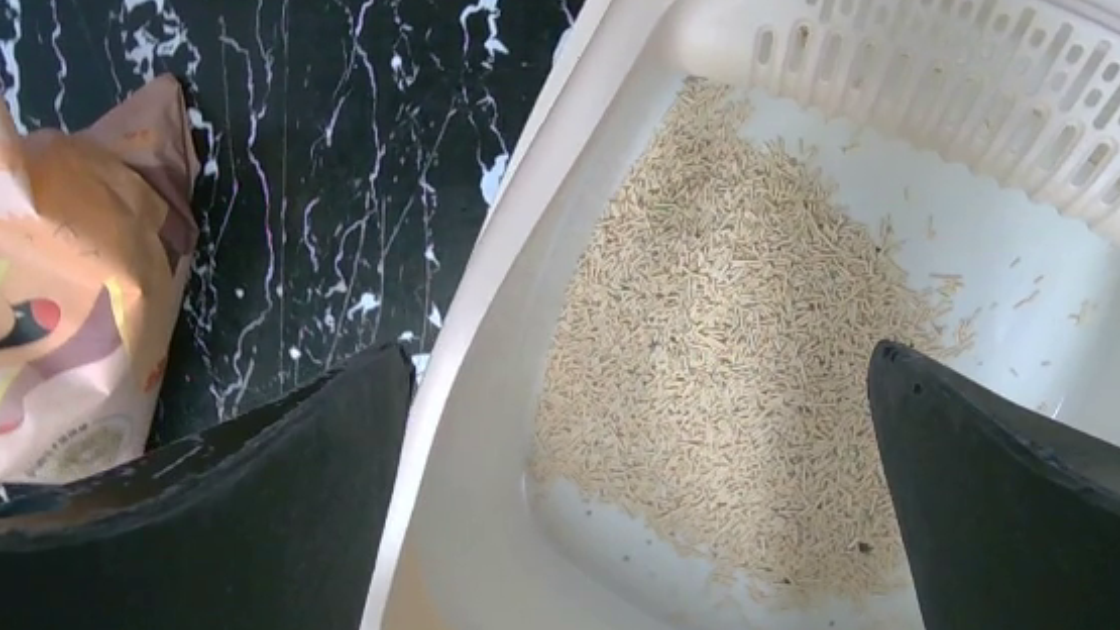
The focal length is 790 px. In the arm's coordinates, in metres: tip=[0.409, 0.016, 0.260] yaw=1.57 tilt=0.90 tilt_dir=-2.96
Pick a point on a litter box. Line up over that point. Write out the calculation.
Litter box: at (602, 89)
Where the gripper would land: (756, 304)
Offset right in the image ~ -0.045 m
Offset up in the image ~ 0.083 m
Image right, in the arm's axes = (cos(yaw), sin(yaw)) = (cos(1.57), sin(1.57)) = (0.001, 1.000)
Image up, in the arm's axes = (-sin(yaw), cos(yaw)) = (-1.000, 0.001)
Move = offset right * image right + offset up * image up = -0.045 * (0.001, 1.000) + 0.083 * (-1.000, 0.001) = (-0.083, -0.045) m
Goal = tip + move = (0.409, 0.016) + (-0.083, -0.045) = (0.326, -0.029) m
Length of the move = sqrt((-0.083)**2 + (-0.045)**2) = 0.094 m
Lined up before moving (within 0.02 m)? 0.094 >= 0.02, so no
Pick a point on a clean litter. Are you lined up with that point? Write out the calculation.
Clean litter: at (725, 352)
Where the gripper would land: (756, 304)
Offset right in the image ~ -0.015 m
Offset up in the image ~ -0.023 m
Image right, in the arm's axes = (cos(yaw), sin(yaw)) = (cos(1.57), sin(1.57)) = (0.001, 1.000)
Image up, in the arm's axes = (-sin(yaw), cos(yaw)) = (-1.000, 0.001)
Move = offset right * image right + offset up * image up = -0.015 * (0.001, 1.000) + (-0.023) * (-1.000, 0.001) = (0.023, -0.015) m
Goal = tip + move = (0.409, 0.016) + (0.023, -0.015) = (0.432, 0.001) m
Length of the move = sqrt(0.023**2 + (-0.015)**2) = 0.027 m
Lined up (within 0.02 m)? 0.027 >= 0.02, so no
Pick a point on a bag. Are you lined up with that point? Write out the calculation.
Bag: at (77, 295)
Where the gripper would land: (756, 304)
Offset right in the image ~ -0.325 m
Offset up in the image ~ 0.006 m
Image right, in the arm's axes = (cos(yaw), sin(yaw)) = (cos(1.57), sin(1.57)) = (0.001, 1.000)
Image up, in the arm's axes = (-sin(yaw), cos(yaw)) = (-1.000, 0.001)
Move = offset right * image right + offset up * image up = -0.325 * (0.001, 1.000) + 0.006 * (-1.000, 0.001) = (-0.006, -0.325) m
Goal = tip + move = (0.409, 0.016) + (-0.006, -0.325) = (0.403, -0.309) m
Length of the move = sqrt((-0.006)**2 + (-0.325)**2) = 0.325 m
Lined up (within 0.02 m)? 0.325 >= 0.02, so no
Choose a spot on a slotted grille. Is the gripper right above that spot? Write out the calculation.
Slotted grille: at (987, 69)
Where the gripper would land: (756, 304)
Offset right in the image ~ 0.089 m
Offset up in the image ~ 0.086 m
Image right, in the arm's axes = (cos(yaw), sin(yaw)) = (cos(1.57), sin(1.57)) = (0.001, 1.000)
Image up, in the arm's axes = (-sin(yaw), cos(yaw)) = (-1.000, 0.001)
Move = offset right * image right + offset up * image up = 0.089 * (0.001, 1.000) + 0.086 * (-1.000, 0.001) = (-0.086, 0.089) m
Goal = tip + move = (0.409, 0.016) + (-0.086, 0.089) = (0.323, 0.105) m
Length of the move = sqrt((-0.086)**2 + 0.089**2) = 0.124 m
Lined up (within 0.02 m)? 0.124 >= 0.02, so no
